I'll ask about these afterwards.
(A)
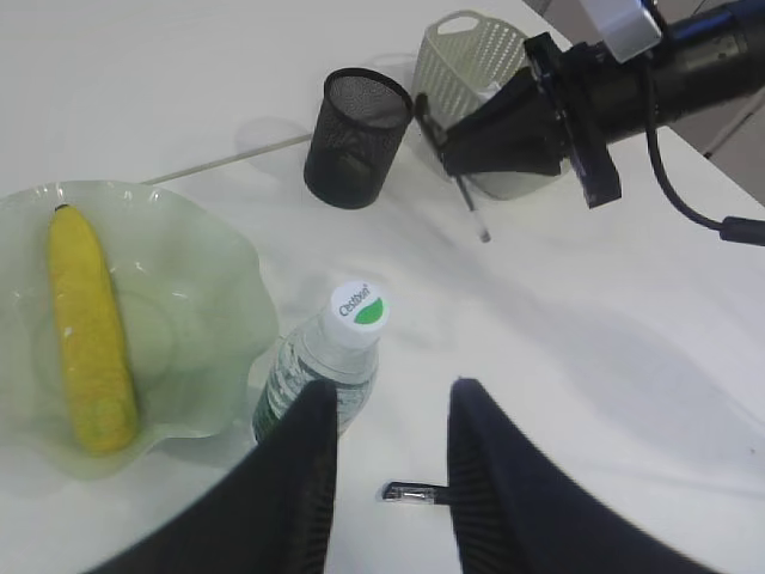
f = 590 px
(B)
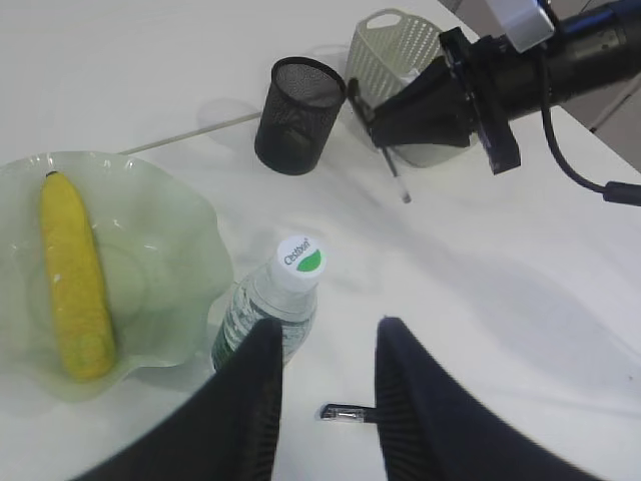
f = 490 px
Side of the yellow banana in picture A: left.
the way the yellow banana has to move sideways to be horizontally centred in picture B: right.
